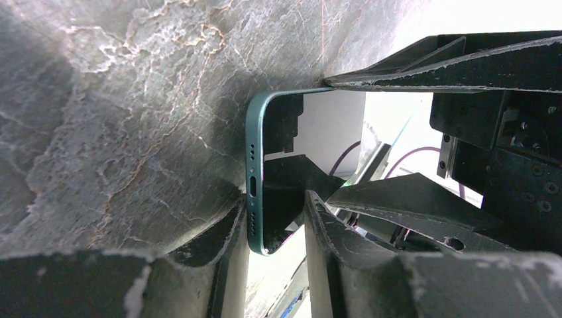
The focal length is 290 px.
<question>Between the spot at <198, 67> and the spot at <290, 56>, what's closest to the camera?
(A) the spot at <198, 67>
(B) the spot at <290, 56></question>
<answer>(A) the spot at <198, 67></answer>
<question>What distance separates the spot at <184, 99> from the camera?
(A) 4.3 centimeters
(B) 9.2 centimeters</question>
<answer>(B) 9.2 centimeters</answer>
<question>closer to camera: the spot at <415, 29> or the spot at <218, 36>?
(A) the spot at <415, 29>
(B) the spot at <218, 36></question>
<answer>(B) the spot at <218, 36></answer>
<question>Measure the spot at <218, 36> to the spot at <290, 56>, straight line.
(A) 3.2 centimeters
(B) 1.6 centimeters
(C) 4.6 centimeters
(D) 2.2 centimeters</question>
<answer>(C) 4.6 centimeters</answer>
